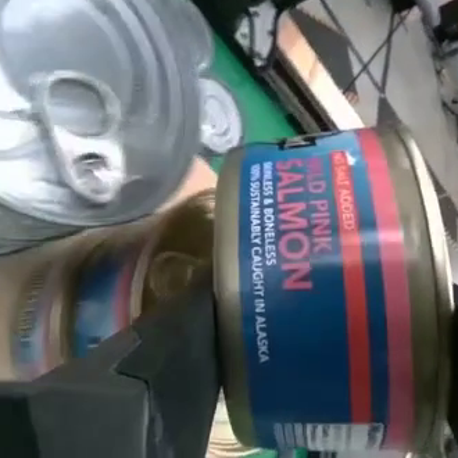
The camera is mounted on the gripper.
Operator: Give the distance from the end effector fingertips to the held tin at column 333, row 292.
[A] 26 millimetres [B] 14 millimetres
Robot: A
